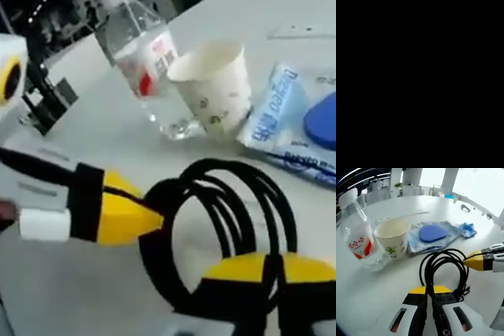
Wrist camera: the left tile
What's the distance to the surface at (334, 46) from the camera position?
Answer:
Estimated at 26.5 cm.
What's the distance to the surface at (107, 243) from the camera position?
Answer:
Estimated at 15.4 cm.
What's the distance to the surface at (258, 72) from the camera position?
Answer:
Estimated at 30.5 cm.
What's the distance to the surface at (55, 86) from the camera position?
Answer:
Estimated at 178.5 cm.
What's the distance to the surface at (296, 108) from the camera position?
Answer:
Estimated at 21.4 cm.
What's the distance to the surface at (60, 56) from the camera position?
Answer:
Estimated at 192.3 cm.
